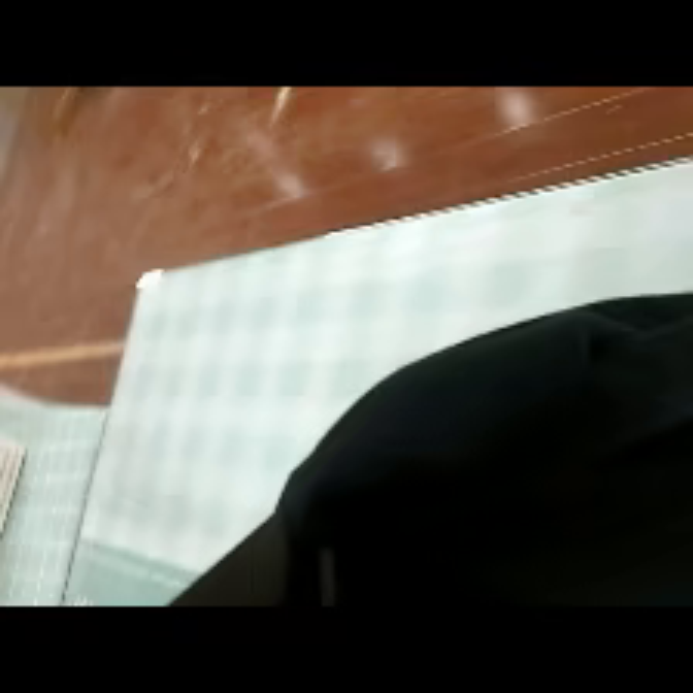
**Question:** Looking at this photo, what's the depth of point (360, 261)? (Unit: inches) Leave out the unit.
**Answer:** 27.7

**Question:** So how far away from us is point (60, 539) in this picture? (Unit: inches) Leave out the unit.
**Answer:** 39.9

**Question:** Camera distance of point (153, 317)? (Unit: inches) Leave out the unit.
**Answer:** 38.3

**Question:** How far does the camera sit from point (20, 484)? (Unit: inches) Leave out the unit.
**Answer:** 45.4

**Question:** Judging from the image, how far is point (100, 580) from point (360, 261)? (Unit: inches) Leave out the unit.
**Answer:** 21.1

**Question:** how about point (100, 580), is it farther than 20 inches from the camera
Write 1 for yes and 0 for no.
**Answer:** 1

